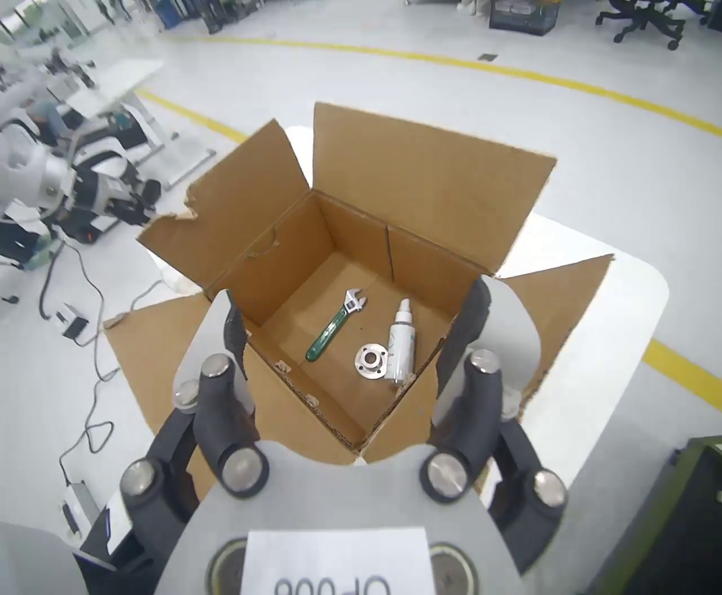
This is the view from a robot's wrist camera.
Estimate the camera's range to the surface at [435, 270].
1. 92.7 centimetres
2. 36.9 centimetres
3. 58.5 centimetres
2

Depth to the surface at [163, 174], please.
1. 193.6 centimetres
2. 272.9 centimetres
1

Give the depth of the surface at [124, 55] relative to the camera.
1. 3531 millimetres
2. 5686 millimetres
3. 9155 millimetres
1

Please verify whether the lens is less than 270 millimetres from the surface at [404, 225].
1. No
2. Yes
1

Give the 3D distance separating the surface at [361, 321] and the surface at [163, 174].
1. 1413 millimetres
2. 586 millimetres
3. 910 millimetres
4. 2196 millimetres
4

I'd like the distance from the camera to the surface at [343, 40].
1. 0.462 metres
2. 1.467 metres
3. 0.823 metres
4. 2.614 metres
4

